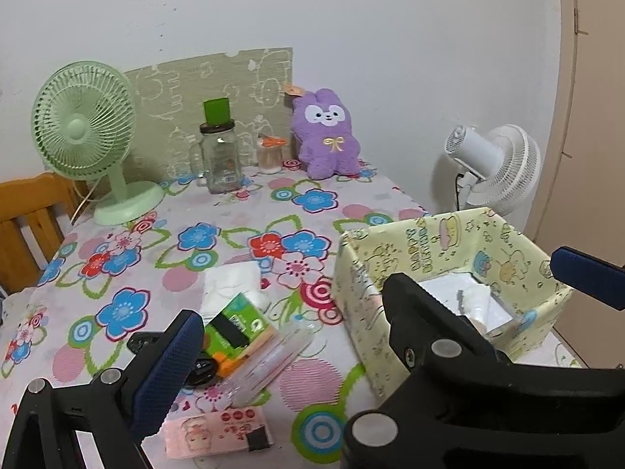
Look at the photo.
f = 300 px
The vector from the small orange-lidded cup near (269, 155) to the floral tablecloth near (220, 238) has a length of 264 millimeters.
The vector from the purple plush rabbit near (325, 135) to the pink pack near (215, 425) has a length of 555 millimeters.
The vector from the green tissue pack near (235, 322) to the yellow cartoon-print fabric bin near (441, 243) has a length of 233 millimeters.
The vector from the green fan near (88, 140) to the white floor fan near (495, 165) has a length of 919 millimeters.
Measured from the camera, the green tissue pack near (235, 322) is 268 millimeters away.
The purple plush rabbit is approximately 136 millimeters in width.
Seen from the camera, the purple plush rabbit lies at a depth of 615 millimeters.
